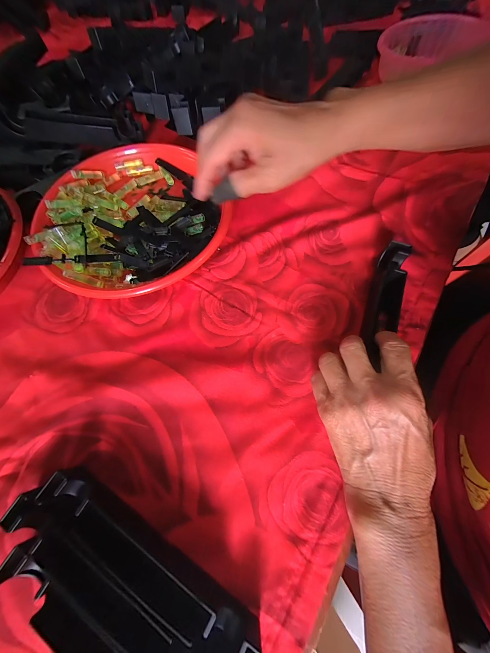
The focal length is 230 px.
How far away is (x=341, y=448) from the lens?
0.19 meters

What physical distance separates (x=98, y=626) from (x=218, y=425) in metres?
0.15

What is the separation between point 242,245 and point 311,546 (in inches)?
12.21

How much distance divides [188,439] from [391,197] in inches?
15.89

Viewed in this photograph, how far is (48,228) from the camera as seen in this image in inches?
11.24

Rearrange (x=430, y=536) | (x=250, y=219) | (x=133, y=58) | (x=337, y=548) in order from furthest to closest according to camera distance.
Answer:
(x=133, y=58), (x=250, y=219), (x=337, y=548), (x=430, y=536)

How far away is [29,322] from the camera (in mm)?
272

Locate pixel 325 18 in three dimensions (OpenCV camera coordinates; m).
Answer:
(0.174, -0.665, 0.491)

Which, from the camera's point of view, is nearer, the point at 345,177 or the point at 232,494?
the point at 232,494

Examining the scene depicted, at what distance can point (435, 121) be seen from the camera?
0.663 ft

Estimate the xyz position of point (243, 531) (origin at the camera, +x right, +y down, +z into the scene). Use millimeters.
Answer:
(-2, 174, 193)

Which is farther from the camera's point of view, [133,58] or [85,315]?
[133,58]

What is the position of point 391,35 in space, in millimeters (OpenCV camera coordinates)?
(256, -510, 400)

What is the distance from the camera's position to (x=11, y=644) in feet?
0.57

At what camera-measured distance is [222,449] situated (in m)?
0.22

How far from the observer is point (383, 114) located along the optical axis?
0.634 feet

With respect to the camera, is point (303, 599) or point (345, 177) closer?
point (303, 599)

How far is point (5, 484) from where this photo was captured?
0.21 metres

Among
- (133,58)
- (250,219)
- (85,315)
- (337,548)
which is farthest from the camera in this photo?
(133,58)

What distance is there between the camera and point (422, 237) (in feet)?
0.96

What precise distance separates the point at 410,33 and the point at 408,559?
2.522 ft

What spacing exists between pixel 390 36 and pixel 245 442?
27.34 inches

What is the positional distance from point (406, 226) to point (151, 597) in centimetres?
44.6
